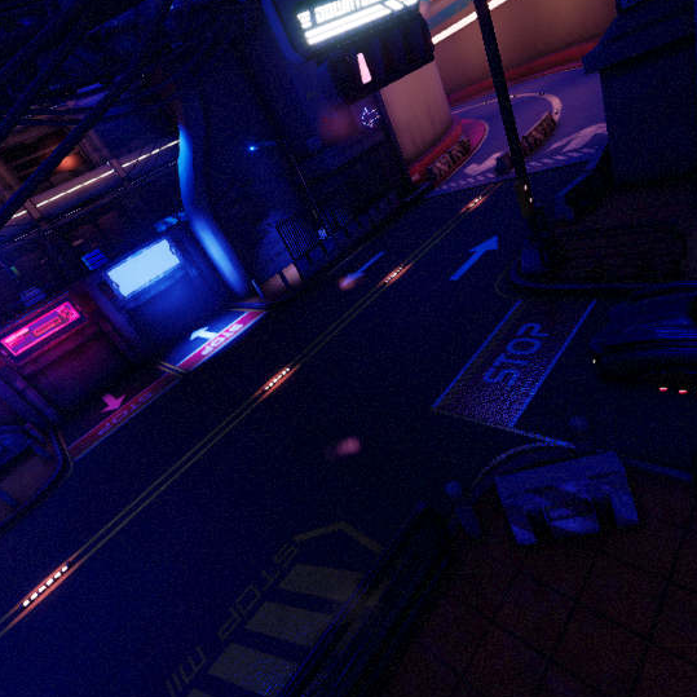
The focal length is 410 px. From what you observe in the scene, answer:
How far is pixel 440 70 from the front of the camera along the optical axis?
57645 millimetres

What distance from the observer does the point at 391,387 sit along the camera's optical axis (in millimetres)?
10109

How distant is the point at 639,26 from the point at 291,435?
13728mm

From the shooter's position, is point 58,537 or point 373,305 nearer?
point 58,537

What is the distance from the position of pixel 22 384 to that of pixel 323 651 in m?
19.8

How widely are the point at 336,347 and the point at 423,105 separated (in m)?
22.2

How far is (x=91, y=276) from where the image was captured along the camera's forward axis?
19142mm

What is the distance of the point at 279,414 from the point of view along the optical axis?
37.2 feet

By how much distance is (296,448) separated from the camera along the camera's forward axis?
385 inches

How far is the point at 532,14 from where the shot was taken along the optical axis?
142 ft

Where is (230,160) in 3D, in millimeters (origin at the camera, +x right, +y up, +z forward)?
(-6009, 9559, 21207)

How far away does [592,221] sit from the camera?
12.1m

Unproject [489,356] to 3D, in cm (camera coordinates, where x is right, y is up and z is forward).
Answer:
(320, -18, 942)

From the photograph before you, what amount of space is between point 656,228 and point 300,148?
689 inches

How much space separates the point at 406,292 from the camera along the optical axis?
14198 millimetres

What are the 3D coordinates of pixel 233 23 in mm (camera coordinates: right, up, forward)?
(-4833, 13611, 17504)

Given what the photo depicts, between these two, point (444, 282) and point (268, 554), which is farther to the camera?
point (444, 282)

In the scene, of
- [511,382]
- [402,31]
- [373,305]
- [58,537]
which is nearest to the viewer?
[402,31]

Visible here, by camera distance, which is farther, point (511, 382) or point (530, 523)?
point (511, 382)

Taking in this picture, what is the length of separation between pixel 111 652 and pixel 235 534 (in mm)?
2728

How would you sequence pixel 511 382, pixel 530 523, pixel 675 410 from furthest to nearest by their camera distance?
pixel 511 382 → pixel 675 410 → pixel 530 523

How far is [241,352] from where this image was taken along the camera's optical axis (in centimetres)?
1649

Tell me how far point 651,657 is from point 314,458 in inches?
250
